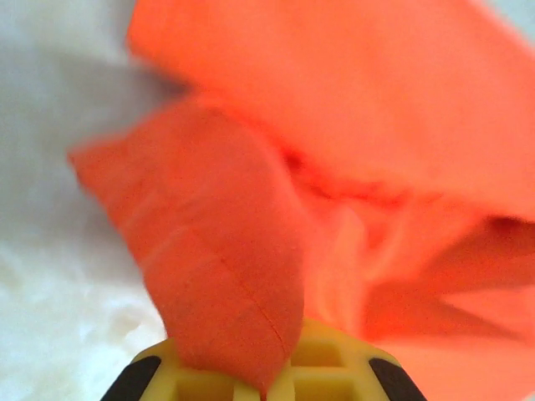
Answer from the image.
The horizontal and vertical correction to target the red-orange fabric at x=383, y=114 is 75 mm right and 31 mm up.
